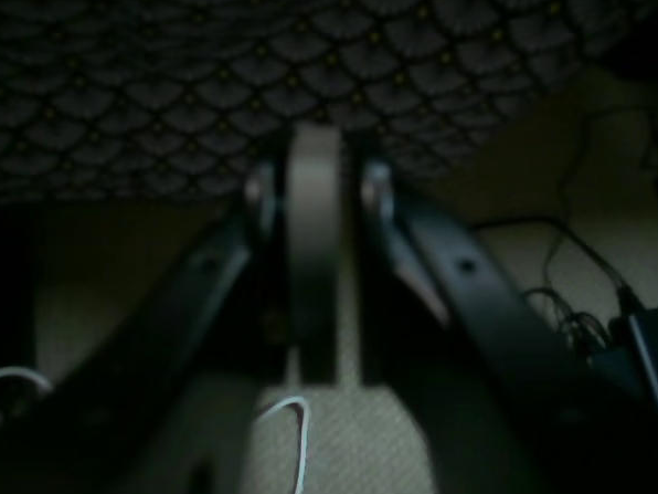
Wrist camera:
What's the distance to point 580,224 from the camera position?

Along the camera's viewing axis, point 580,224 is 929mm out.

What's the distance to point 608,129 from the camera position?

Along the camera's viewing axis, point 608,129 is 1001mm out.

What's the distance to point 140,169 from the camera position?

Along the camera's viewing axis, point 140,169 is 386mm out.

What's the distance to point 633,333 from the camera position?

Along the camera's viewing axis, point 633,333 is 830mm out.

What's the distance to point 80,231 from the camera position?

Along the camera's viewing axis, point 80,231 is 778mm out.

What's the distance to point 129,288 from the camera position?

Along the camera's viewing axis, point 129,288 is 769mm out.

